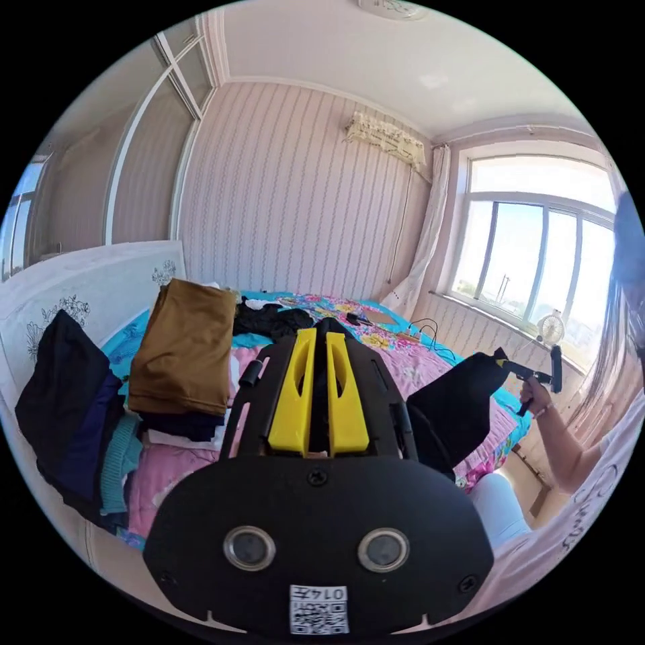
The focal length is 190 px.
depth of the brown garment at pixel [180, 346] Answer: 0.38 m
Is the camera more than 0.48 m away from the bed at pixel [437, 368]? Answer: Yes
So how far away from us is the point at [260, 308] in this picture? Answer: 1.49 m
